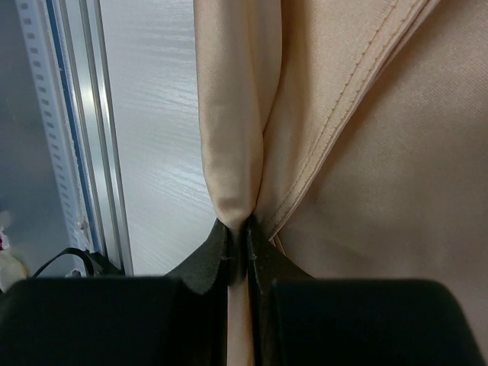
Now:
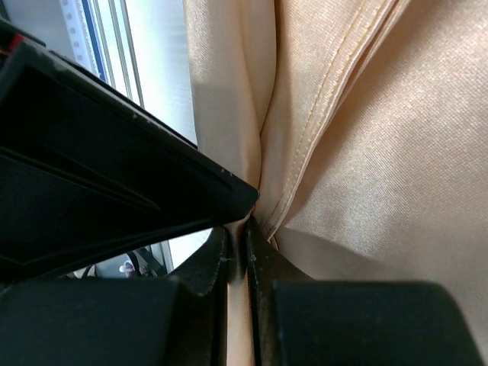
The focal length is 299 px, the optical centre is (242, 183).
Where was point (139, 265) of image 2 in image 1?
[94, 270]
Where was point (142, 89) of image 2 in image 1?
[113, 87]
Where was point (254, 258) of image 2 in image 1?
on the gripper
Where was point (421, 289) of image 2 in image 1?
on the gripper
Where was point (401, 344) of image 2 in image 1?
on the gripper
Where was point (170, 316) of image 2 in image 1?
on the gripper
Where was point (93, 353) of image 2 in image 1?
on the gripper
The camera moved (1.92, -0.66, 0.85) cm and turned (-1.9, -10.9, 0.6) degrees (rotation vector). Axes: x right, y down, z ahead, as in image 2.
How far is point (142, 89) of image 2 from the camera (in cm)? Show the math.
Same point in image 1: (113, 87)
Lens distortion: small
With the camera's turn undone = (113, 87) rotated by (1.9, 10.9, -0.6) degrees = (174, 83)
Disparity in x = 174 - 142 = 32 px
Pixels from centre = 174 - 242 = -68 px
Depth = (focal length * move right - pixels from centre * move ahead) / disparity = (299 * 1.92 - (-68) * 0.85) / 32 = (574.08 - (-57.8)) / 32 = 631.88 / 32 = 19.7 cm
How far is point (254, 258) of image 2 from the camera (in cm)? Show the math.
Same point in image 1: it moves with the camera, so can't triangulate
Depth by eye ≈ 9.6 cm
